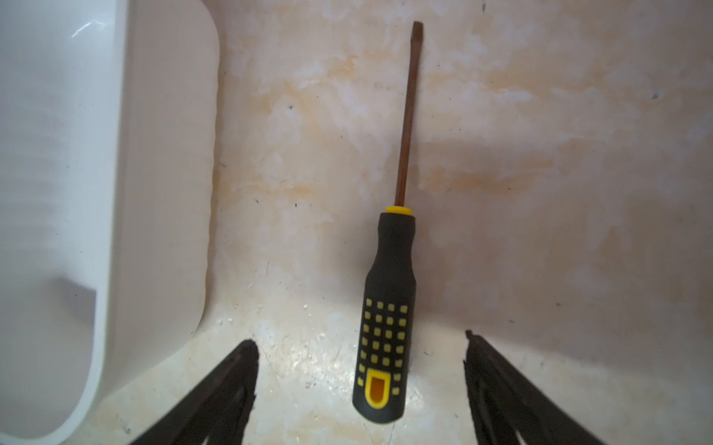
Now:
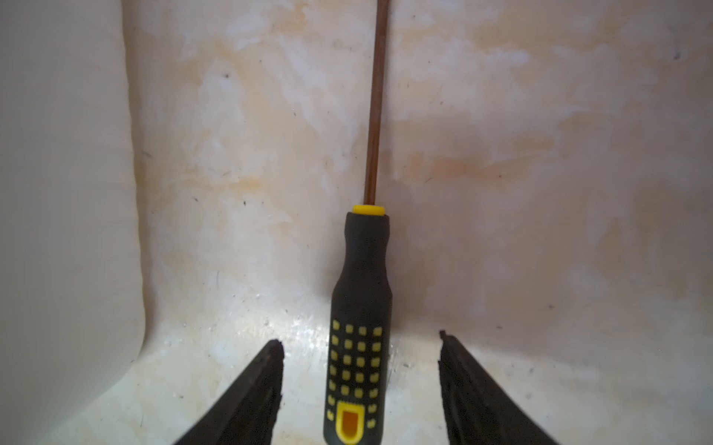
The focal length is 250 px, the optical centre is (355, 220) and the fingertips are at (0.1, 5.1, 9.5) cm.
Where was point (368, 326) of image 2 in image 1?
[396, 303]
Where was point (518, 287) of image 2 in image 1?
[527, 285]
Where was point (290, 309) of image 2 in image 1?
[327, 296]
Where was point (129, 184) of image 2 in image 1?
[208, 186]
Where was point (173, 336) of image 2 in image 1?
[225, 316]
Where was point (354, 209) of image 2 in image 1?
[386, 210]
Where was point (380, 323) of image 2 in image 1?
[406, 302]
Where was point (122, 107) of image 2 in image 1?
[211, 128]
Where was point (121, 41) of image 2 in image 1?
[216, 80]
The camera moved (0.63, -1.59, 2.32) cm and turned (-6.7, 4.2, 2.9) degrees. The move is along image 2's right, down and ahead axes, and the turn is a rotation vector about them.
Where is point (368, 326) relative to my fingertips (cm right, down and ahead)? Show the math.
Same point in image 1: (396, 303)
Lens distortion: small
Without the rotation = (396, 303) rotated by (6.7, -4.2, -2.9) degrees = (380, 269)
Parallax in y = 269 - 326 = -57 px
Pixels from centre = 269 - 220 = 49 px
Depth = (focal length * move down - pixels from centre * move ahead) / parallax = (250 * (-1.59) - 49 * 2.32) / (-57) = (-397.5 - 113.68) / (-57) = -511.18 / (-57) = 9.0 cm
Right of the camera ~ 0.5 cm
Down from the camera ~ 3.5 cm
From the fingertips = (right, down, depth) - fingertips = (0.5, 3.5, 9.0) - (0.1, 5.1, 9.5) = (0.4, -1.6, -0.5) cm
Between the fingers? maybe
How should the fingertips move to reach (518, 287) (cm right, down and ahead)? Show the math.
Same point in image 1: (527, 285)
Lens distortion: small
Without the rotation = (527, 285) rotated by (6.7, -4.2, -2.9) degrees = (500, 245)
Parallax in y = 245 - 287 = -42 px
Pixels from centre = 245 - 220 = 25 px
Depth = (focal length * move down - pixels from centre * move ahead) / parallax = (250 * (-1.59) - 25 * 2.32) / (-42) = (-397.5 - 58) / (-42) = -455.5 / (-42) = 10.8 cm
Right of the camera ~ 7.0 cm
Down from the camera ~ 2.7 cm
From the fingertips = (right, down, depth) - fingertips = (7.0, 2.7, 10.8) - (0.1, 5.1, 9.5) = (6.9, -2.4, 1.3) cm
Between the fingers? no
